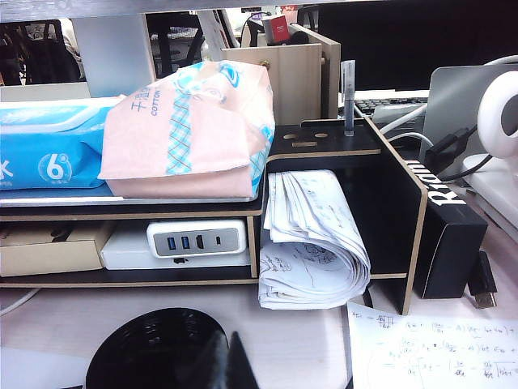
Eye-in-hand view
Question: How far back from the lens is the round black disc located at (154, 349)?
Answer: about 0.300 meters

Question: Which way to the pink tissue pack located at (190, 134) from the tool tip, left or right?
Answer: left

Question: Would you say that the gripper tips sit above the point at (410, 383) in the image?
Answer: yes

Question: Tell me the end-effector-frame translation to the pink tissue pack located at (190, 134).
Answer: 0.047 meters to the left, 0.020 meters down and 0.184 meters forward

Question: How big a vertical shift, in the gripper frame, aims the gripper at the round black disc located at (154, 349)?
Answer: 0.183 meters down

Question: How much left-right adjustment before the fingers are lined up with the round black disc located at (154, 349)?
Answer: 0.082 meters to the left

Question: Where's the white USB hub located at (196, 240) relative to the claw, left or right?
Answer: left

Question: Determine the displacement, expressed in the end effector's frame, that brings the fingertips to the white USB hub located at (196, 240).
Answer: 0.049 meters to the left, 0.106 meters down and 0.171 meters forward

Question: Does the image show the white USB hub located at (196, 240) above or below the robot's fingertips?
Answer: above

